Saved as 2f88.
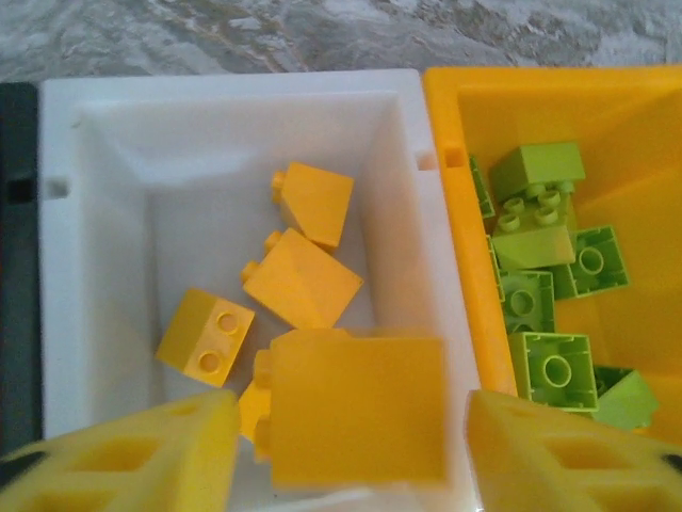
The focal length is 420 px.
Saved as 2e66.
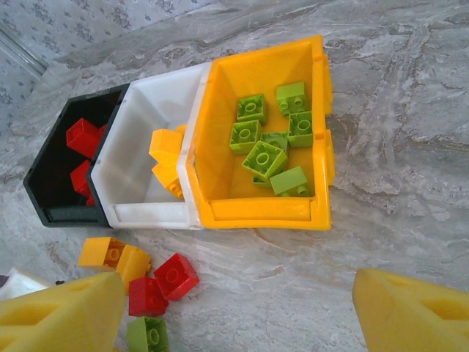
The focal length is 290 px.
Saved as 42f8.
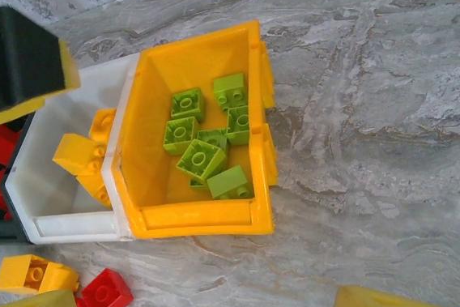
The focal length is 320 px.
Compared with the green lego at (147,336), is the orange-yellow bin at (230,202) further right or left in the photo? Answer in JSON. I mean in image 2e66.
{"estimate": "right"}
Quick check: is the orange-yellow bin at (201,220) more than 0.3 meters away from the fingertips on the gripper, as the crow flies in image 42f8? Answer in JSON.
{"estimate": false}
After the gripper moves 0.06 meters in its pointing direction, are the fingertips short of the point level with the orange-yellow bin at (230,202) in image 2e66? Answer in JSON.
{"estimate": true}
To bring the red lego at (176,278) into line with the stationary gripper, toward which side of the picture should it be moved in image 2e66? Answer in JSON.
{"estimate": "right"}
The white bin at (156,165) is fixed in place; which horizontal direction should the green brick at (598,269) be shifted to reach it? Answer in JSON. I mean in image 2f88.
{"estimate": "left"}
